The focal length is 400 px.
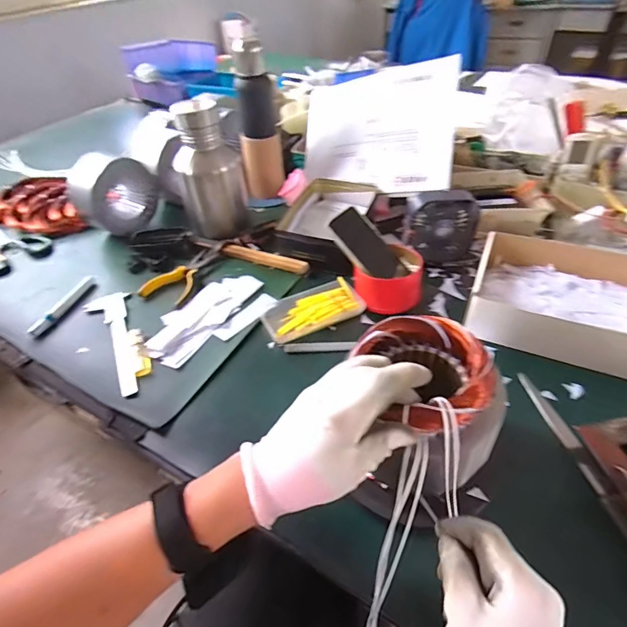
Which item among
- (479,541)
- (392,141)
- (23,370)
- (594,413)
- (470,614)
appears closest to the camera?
(470,614)

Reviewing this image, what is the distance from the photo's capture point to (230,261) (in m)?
0.729

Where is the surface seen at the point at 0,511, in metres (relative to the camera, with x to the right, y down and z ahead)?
(-0.970, 0.613, 1.227)

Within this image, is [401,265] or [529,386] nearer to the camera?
[529,386]

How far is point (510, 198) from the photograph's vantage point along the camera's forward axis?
0.785 m

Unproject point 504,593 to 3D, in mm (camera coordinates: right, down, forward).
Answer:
(126, 184, 260)

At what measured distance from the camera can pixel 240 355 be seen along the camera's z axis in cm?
57.3

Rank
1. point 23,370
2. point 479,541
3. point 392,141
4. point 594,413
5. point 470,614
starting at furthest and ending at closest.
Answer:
1. point 392,141
2. point 23,370
3. point 594,413
4. point 479,541
5. point 470,614

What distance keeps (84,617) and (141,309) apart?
0.460 metres

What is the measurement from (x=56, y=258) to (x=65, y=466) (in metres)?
0.826

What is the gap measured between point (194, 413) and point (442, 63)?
29.04 inches

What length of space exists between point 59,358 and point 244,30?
8.112 ft

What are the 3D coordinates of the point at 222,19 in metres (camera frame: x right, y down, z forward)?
(-0.521, -1.680, 2.258)

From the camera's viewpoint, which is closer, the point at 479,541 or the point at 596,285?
the point at 479,541

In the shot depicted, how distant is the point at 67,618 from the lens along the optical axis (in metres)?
0.264

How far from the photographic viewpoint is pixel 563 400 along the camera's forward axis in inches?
19.60

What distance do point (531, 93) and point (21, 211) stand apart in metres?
1.244

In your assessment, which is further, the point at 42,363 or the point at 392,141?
the point at 392,141

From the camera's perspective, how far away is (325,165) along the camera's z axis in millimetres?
899

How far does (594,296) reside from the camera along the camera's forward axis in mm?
566

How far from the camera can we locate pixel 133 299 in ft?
2.199

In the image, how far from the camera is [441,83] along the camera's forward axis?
0.727 m

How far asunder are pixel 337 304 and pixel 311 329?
62mm
